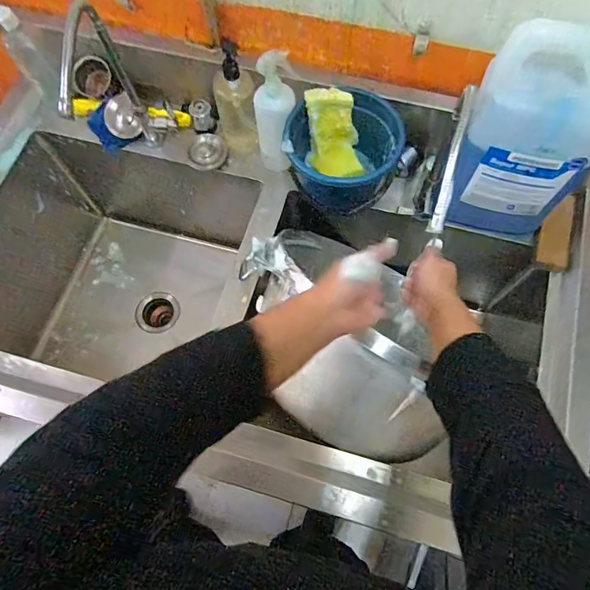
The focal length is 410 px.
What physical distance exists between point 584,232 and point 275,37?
0.636 meters

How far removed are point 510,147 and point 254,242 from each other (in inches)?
16.44

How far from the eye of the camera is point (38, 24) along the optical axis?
0.834 meters

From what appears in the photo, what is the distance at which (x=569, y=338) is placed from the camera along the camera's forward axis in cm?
65.4

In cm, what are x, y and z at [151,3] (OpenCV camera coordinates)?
(-24.8, -50.2, 78.7)

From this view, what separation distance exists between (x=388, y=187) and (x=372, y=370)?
1.216ft

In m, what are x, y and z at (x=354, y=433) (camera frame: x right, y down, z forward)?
(0.094, 0.216, 0.603)

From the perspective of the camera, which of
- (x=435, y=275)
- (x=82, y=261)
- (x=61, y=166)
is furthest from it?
(x=82, y=261)

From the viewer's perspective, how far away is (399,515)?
57.3cm

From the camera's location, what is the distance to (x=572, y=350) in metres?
0.643

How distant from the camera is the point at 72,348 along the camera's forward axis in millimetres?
1002

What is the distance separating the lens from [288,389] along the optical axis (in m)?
0.601

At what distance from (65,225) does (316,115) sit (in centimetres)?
67.9

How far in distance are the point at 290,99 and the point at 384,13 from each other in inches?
7.36

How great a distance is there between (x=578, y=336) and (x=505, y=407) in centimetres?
39.0

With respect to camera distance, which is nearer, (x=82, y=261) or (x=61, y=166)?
(x=61, y=166)

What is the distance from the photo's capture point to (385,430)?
22.91 inches

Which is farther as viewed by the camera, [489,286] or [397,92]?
[489,286]

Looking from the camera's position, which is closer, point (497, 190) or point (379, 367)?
point (379, 367)

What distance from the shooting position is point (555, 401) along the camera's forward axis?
0.617 m

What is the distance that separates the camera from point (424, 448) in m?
0.564

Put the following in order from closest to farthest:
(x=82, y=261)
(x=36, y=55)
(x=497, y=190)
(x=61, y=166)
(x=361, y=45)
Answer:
1. (x=497, y=190)
2. (x=361, y=45)
3. (x=36, y=55)
4. (x=61, y=166)
5. (x=82, y=261)

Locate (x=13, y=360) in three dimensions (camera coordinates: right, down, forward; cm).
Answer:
(-46.9, 11.6, 68.8)
